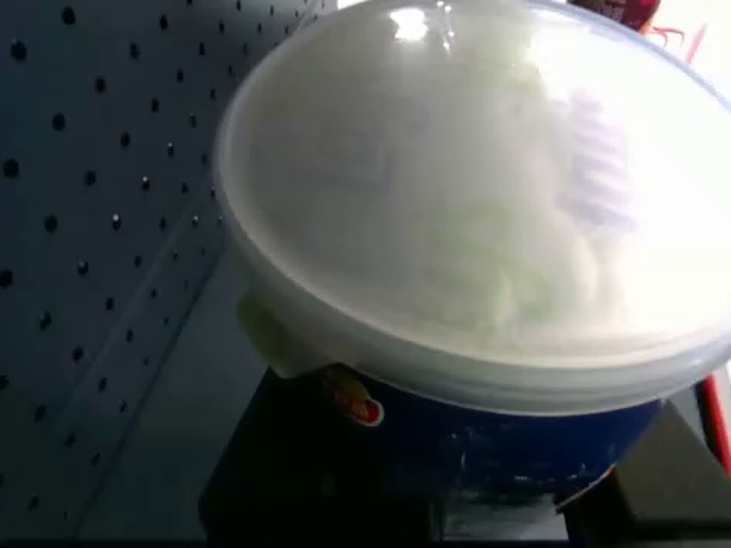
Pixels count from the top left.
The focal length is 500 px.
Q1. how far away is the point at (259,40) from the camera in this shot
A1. 36.3 cm.

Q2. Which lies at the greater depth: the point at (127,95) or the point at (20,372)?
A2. The point at (127,95).

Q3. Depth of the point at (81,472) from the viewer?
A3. 22.8 cm.

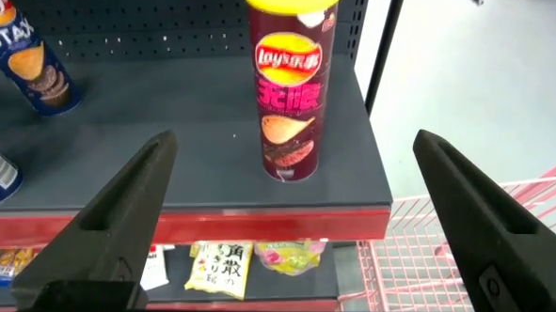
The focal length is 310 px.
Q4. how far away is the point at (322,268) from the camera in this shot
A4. 70.6 cm.

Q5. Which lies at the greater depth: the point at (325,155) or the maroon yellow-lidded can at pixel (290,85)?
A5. The point at (325,155).

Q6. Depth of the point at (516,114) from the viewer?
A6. 175.7 cm.

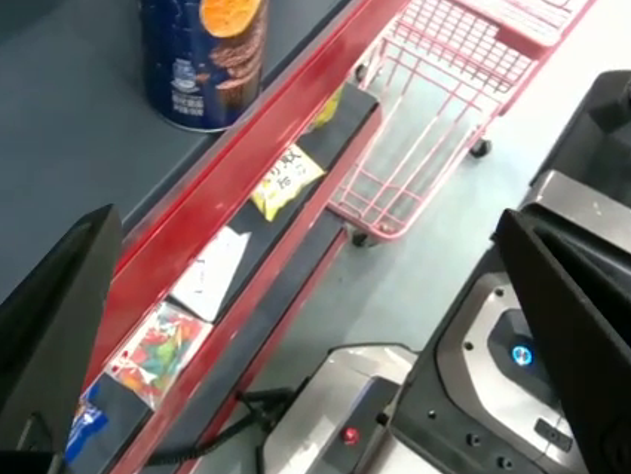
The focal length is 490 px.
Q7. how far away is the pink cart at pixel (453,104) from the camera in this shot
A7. 165.4 cm.

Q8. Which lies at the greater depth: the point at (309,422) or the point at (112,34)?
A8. The point at (309,422).

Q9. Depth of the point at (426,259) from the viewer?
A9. 144.8 cm.

